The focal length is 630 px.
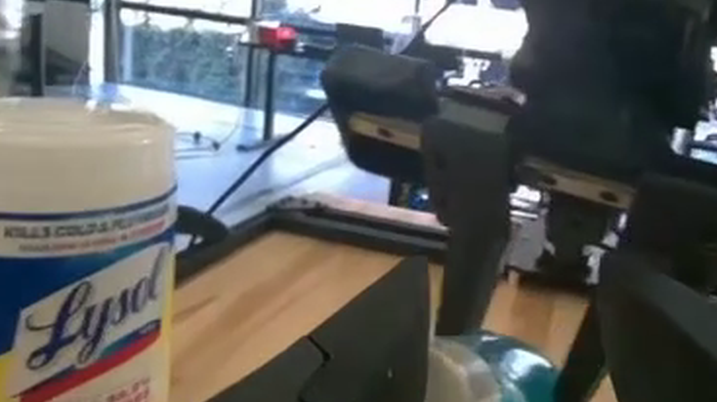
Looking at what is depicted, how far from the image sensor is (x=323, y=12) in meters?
4.689

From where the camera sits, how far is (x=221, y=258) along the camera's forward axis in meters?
0.721

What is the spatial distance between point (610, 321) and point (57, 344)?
0.882 feet

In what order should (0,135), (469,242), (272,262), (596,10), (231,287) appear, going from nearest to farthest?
(596,10) → (469,242) → (0,135) → (231,287) → (272,262)

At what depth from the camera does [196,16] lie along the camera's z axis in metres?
5.002

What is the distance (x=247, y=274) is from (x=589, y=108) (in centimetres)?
54.6

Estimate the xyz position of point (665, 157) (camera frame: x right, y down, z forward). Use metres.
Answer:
(0.091, -0.013, 0.176)

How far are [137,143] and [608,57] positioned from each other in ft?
0.711

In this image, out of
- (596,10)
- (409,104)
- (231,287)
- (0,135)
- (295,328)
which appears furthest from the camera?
(231,287)

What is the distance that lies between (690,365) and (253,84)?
4934 millimetres

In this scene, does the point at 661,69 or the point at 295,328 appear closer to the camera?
the point at 661,69

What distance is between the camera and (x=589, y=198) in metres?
0.192

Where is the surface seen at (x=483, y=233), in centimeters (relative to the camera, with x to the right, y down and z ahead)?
(3.7, 0.9, 18.4)

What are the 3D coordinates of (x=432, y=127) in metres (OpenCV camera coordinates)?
(0.023, -0.022, 0.191)

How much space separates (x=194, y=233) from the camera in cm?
72.4

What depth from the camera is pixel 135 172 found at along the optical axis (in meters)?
0.305

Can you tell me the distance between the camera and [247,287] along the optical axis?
25.83 inches

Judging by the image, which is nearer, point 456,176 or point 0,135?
point 456,176

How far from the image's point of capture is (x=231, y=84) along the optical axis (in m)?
5.034

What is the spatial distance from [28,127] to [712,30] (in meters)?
0.271

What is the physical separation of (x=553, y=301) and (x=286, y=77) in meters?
4.199

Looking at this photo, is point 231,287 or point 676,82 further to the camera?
point 231,287

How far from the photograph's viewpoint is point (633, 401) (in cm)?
8.6
